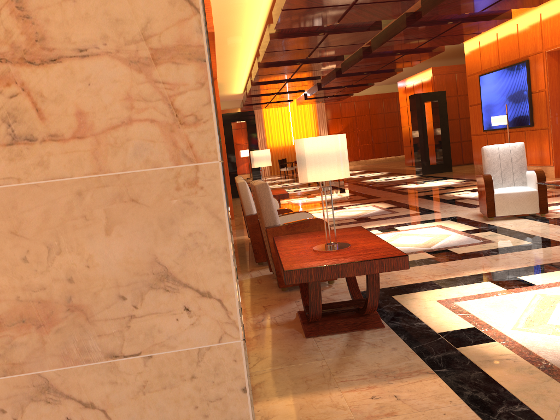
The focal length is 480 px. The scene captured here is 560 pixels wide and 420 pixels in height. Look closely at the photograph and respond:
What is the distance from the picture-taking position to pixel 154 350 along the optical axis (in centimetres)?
158

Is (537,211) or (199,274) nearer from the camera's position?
(199,274)

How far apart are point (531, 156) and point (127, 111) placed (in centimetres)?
1118

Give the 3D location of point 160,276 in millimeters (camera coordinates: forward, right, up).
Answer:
(1563, -385, -277)

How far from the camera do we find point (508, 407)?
6.84ft

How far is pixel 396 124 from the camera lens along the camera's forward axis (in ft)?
87.4

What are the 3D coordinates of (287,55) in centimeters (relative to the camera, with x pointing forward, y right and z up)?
(1063, 17, 296)

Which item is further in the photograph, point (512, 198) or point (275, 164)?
point (275, 164)

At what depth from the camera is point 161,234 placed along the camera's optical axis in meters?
1.55

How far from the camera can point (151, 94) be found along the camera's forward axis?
1.52 metres

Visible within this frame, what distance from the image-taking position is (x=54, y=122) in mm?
1494

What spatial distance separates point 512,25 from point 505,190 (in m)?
6.41

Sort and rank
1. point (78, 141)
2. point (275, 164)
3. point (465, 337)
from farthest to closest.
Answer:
point (275, 164) > point (465, 337) > point (78, 141)

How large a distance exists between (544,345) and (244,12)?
9046 millimetres

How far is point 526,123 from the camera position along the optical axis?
1082 centimetres

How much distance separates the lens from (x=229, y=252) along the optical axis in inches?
62.3

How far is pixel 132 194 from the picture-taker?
1.53 m

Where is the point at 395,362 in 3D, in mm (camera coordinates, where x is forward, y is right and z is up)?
(2631, 628, -932)

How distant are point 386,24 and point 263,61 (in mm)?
3738

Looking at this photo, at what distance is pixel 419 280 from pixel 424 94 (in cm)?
1177

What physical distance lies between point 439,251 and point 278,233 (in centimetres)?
189

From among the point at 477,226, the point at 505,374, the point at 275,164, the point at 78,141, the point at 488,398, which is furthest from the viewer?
the point at 275,164

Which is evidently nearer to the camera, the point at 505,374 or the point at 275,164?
the point at 505,374
